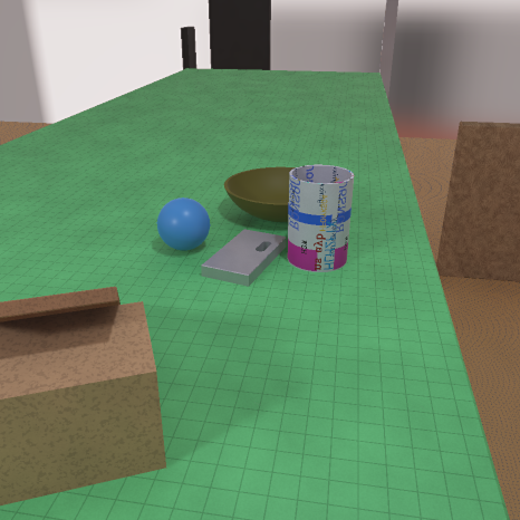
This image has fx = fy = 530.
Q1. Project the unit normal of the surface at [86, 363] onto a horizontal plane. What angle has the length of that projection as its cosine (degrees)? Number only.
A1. 90

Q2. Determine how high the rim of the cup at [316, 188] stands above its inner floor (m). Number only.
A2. 0.068

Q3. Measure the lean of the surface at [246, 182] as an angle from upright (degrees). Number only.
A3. 34

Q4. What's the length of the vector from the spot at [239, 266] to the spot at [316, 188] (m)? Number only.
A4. 0.082

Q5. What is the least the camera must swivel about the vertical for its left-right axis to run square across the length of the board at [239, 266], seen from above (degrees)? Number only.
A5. 24

